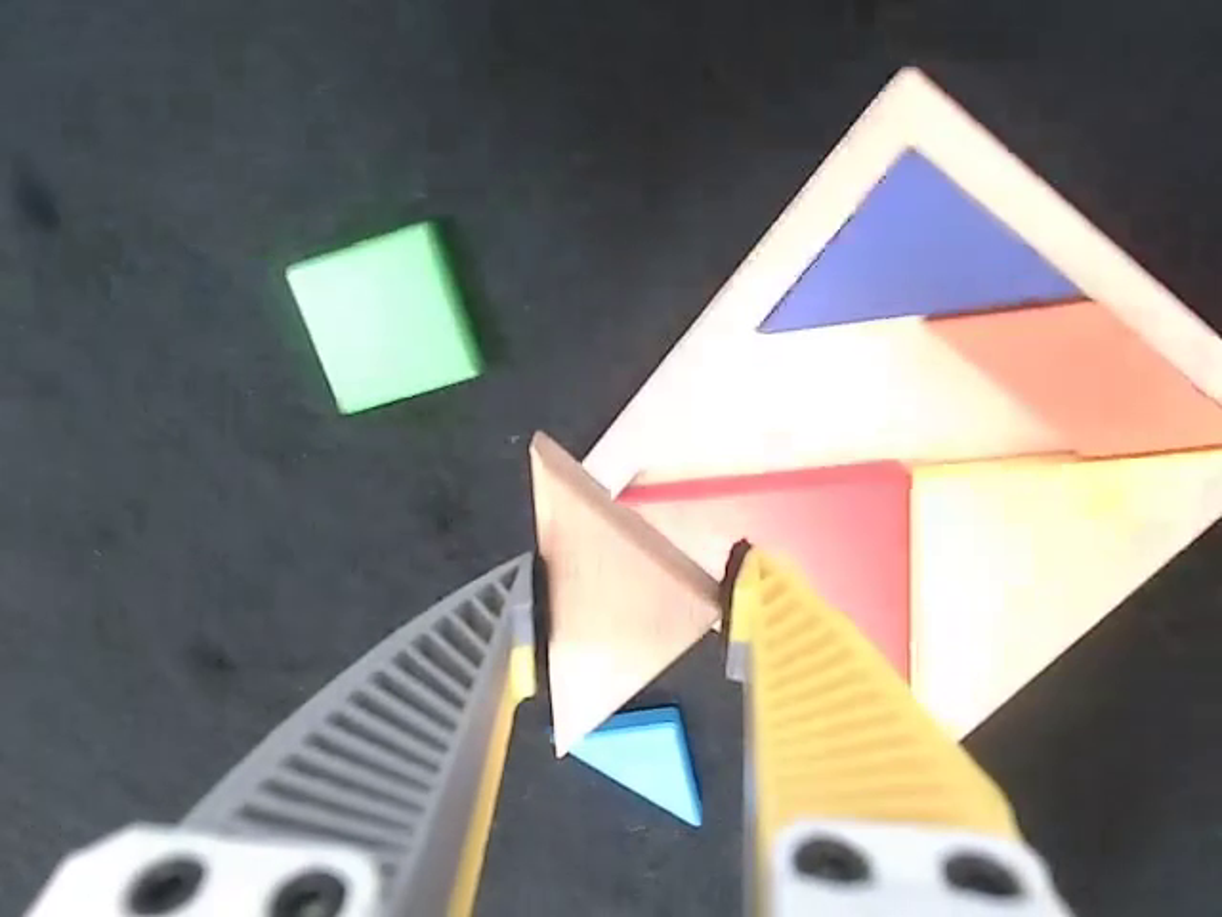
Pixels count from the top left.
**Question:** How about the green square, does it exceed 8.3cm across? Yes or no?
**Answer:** no

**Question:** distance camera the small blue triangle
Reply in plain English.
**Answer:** Roughly 22.9cm from the viewpoint.

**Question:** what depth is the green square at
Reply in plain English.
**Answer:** Estimated at 19.4cm.

